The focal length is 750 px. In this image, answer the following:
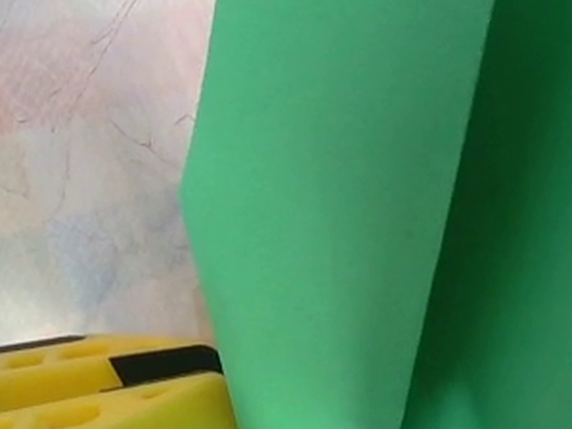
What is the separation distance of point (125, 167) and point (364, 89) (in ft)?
0.335

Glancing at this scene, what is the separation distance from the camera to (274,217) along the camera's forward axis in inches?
4.06

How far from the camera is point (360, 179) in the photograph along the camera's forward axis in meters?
0.087

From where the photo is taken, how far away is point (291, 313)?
4.19 inches

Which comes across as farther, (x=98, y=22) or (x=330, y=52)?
(x=98, y=22)

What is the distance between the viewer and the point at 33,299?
259 millimetres

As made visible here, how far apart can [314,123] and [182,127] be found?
0.064 metres

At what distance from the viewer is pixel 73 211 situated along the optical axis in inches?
8.19

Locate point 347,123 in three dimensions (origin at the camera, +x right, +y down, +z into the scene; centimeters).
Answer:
(0.7, -1.1, 8.7)

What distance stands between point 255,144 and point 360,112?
0.86 inches

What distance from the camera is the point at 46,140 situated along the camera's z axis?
0.208m

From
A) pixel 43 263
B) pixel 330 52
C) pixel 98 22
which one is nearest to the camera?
pixel 330 52

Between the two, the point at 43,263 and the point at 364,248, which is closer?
the point at 364,248

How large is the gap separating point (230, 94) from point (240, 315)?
35 mm

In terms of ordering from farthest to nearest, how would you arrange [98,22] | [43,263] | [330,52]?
[43,263] → [98,22] → [330,52]

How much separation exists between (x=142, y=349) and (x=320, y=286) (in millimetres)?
75

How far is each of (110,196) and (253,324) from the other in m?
0.082

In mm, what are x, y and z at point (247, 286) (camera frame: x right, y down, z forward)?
(-5, 11, 114)

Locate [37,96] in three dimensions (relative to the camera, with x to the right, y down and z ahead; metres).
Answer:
(-0.063, -0.030, 0.204)

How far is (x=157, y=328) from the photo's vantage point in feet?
0.617

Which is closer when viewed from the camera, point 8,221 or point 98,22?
point 98,22

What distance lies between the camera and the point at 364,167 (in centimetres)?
8.6

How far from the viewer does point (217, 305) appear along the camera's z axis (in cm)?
12.4
